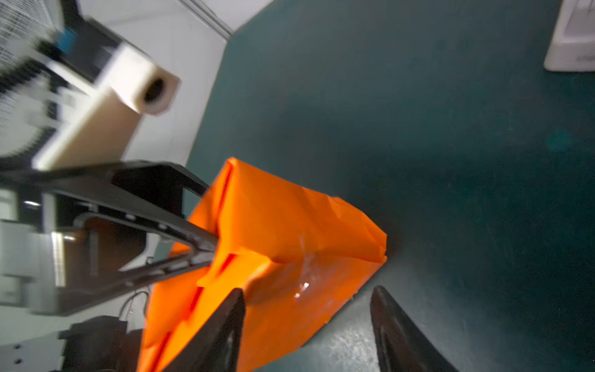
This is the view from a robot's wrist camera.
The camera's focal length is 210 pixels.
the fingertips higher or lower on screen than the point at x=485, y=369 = higher
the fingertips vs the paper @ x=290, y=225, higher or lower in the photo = lower
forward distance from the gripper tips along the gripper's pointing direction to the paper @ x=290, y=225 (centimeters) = 2.9
